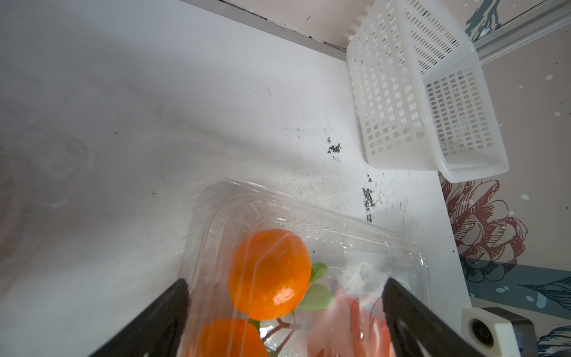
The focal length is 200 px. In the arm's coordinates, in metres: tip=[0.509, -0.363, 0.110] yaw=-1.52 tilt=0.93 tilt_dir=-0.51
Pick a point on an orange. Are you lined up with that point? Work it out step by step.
Orange: at (276, 289)
Going straight down, the gripper lands at: (221, 265)
Gap right in the picture ~ 0.019 m
Gap up in the picture ~ -0.010 m
Picture right, in the arm's axes = (cos(yaw), sin(yaw)) = (cos(-1.52), sin(-1.52)) = (0.051, -0.999)
Picture up, in the arm's axes = (-sin(yaw), cos(yaw)) = (0.999, 0.051)
Move = gap right * picture right + gap up * picture up = 0.019 * (0.051, -0.999) + (-0.010) * (0.999, 0.051) = (-0.009, -0.019) m
Goal = tip + move = (0.509, -0.363) + (-0.009, -0.019) = (0.500, -0.382) m
Distance to move = sqrt((-0.009)**2 + (-0.019)**2) = 0.021 m
Lined up (within 0.02 m)? 0.021 >= 0.02, so no
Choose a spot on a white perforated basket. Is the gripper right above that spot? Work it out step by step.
White perforated basket: at (429, 123)
Going straight down, the gripper lands at: (221, 265)
Gap right in the picture ~ 0.165 m
Gap up in the picture ~ 0.125 m
Picture right, in the arm's axes = (cos(yaw), sin(yaw)) = (cos(-1.52), sin(-1.52)) = (0.051, -0.999)
Picture up, in the arm's axes = (-sin(yaw), cos(yaw)) = (0.999, 0.051)
Move = gap right * picture right + gap up * picture up = 0.165 * (0.051, -0.999) + 0.125 * (0.999, 0.051) = (0.133, -0.158) m
Goal = tip + move = (0.509, -0.363) + (0.133, -0.158) = (0.642, -0.521) m
Distance to move = sqrt(0.133**2 + (-0.158)**2) = 0.207 m
Lined up (within 0.02 m)? 0.207 >= 0.02, so no
